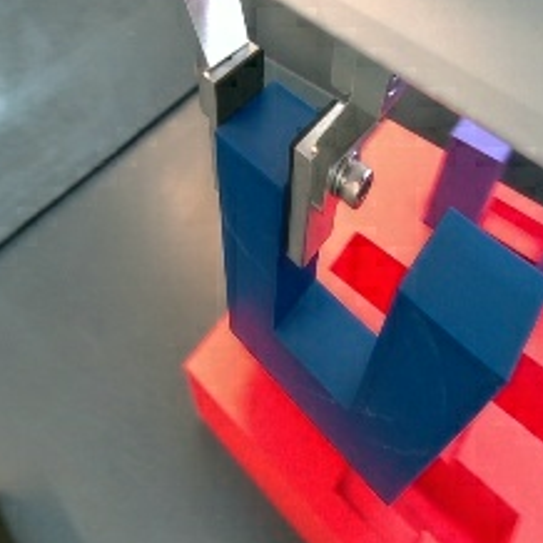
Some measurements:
Query: Nearer to camera: the spot at (190, 153), or the spot at (372, 41)?
Result: The spot at (372, 41)
Query: Measure the straight-line distance from the spot at (190, 153) to the spot at (175, 472).
Result: Around 241 mm
Query: Which is nearer to us in this shot, the spot at (315, 8) or the spot at (215, 115)?
Result: The spot at (315, 8)
Query: How far away does the spot at (175, 472) sit from the point where this was shot?
Result: Around 246 mm
Query: For this image, determine the depth of the spot at (255, 158).
Result: Around 128 mm
Query: i need the depth for the spot at (292, 130)
Result: Around 134 mm
